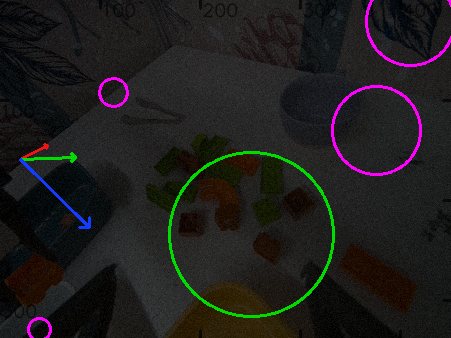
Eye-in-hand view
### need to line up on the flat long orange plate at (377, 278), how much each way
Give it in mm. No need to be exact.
You'd go 190 millimeters right and 116 millimeters down.

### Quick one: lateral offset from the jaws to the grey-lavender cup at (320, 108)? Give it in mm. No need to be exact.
Best guess: 202 millimeters right.

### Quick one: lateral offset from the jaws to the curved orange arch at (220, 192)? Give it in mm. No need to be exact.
Best guess: 18 millimeters right.

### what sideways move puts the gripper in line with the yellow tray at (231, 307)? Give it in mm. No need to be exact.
26 millimeters right.

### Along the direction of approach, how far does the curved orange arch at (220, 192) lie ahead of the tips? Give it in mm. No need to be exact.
That'd be 213 millimeters.

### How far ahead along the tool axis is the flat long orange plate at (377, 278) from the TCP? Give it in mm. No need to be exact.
Approx. 75 millimeters.

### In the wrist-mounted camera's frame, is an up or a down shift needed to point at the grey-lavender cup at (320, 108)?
In the picture, up.

